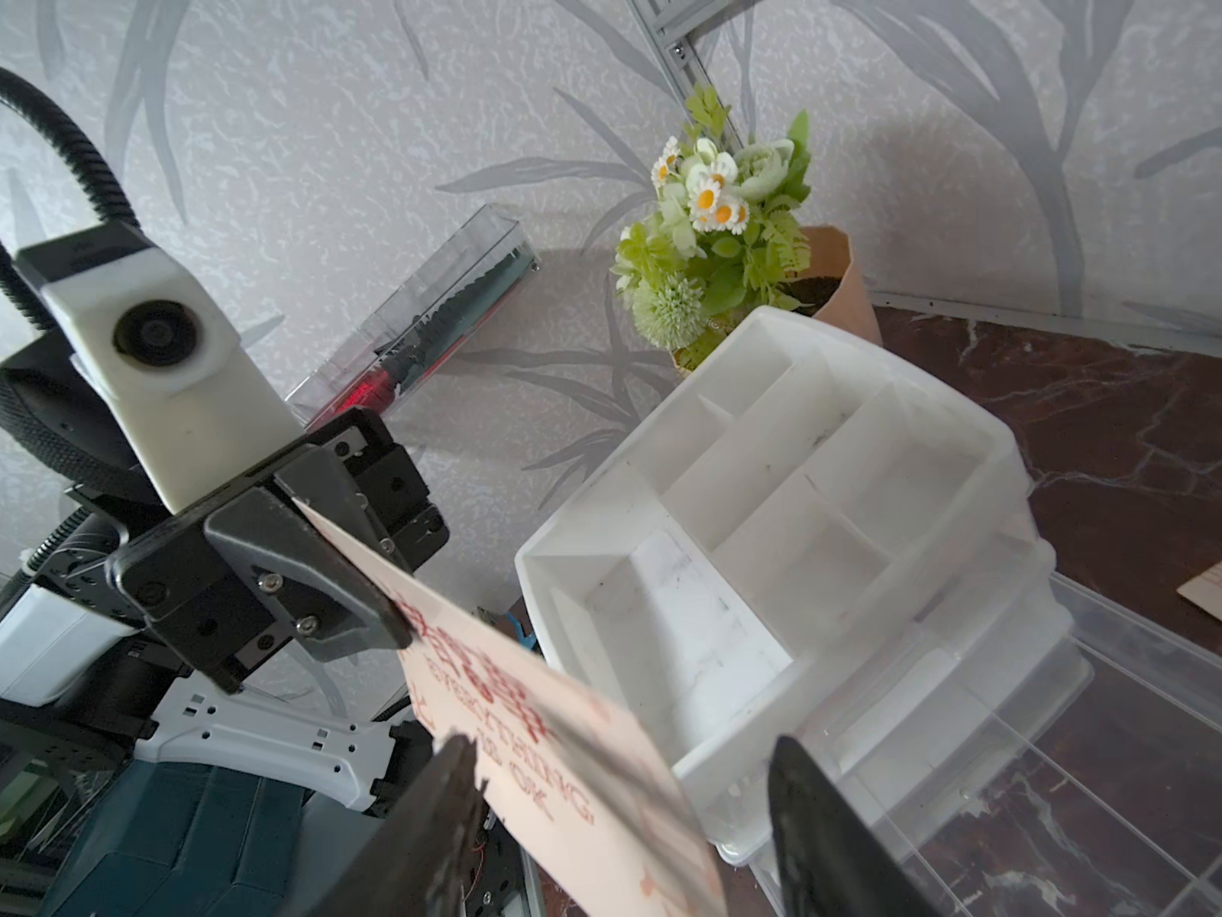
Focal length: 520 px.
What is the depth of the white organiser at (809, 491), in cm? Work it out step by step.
Actual span ≈ 18.5 cm
Opposite edges: (650, 415), (881, 657)
Apparent span = √((881 − 650)² + (657 − 415)²) = 335 px
Distance from the camera = focal length × actual span / apparent span = 520 × 18.5 / 335 = 28.7 cm
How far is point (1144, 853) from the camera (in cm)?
28.3
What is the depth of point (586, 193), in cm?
70.2
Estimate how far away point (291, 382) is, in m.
0.657
